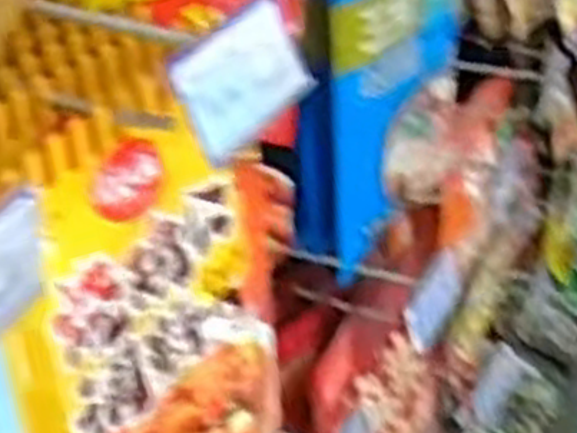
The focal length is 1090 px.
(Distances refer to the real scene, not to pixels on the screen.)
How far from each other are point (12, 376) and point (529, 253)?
1.669m

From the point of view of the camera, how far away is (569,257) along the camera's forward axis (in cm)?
199.1

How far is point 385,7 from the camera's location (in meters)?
0.712

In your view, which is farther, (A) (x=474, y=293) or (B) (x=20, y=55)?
(A) (x=474, y=293)

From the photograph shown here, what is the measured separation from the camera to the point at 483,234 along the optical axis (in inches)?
49.24

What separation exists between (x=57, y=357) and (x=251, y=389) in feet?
0.490

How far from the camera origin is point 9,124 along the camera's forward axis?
0.435 metres

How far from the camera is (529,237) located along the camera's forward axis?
1975mm

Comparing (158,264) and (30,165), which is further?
(158,264)

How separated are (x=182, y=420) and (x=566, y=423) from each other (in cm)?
143.9

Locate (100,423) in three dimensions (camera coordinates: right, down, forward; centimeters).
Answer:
(-8.0, 8.8, 46.2)

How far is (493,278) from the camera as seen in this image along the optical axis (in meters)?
1.322

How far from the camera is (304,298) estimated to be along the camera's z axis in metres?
0.919

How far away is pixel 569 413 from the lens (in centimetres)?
185.6

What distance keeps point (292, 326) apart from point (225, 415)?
1.223 feet

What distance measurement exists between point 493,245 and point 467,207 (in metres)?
0.101

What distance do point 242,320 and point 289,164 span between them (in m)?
0.227

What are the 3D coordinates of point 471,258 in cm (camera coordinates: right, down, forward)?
(20.7, 4.8, 124.4)

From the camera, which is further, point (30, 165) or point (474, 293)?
point (474, 293)

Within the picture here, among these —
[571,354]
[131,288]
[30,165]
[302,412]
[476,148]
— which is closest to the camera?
[30,165]

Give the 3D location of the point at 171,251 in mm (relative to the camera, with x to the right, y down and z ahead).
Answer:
(-53, 16, 484)

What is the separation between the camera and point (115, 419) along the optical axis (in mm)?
469

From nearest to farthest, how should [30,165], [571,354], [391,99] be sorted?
1. [30,165]
2. [391,99]
3. [571,354]
